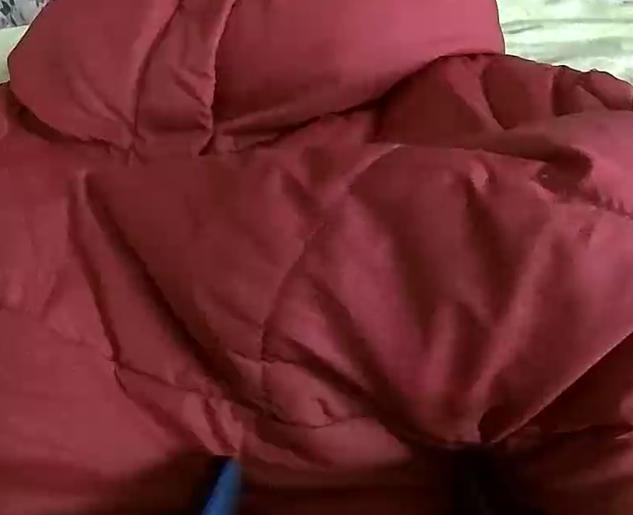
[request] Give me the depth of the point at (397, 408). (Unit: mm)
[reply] roughly 95 millimeters
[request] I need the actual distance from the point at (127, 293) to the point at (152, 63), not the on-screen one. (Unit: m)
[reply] roughly 0.128 meters
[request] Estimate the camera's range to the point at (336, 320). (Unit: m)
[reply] roughly 0.097 meters
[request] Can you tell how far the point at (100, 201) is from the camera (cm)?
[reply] roughly 13.2 centimeters
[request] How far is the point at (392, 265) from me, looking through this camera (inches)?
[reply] roughly 3.8 inches
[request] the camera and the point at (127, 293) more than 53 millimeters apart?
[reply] yes
